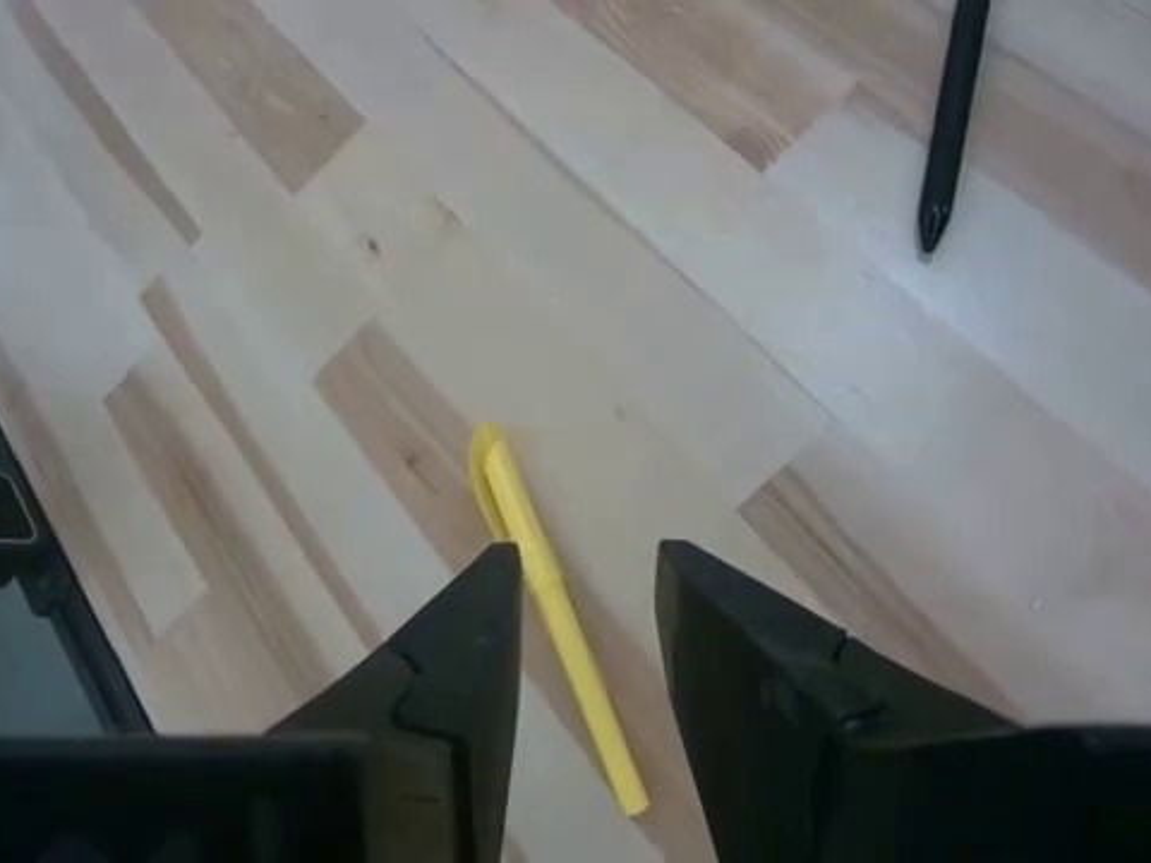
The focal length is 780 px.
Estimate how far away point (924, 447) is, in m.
0.24
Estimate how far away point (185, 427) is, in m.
0.34
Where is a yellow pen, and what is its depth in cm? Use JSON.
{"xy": [559, 629], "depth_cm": 26.0}
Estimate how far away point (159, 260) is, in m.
0.37
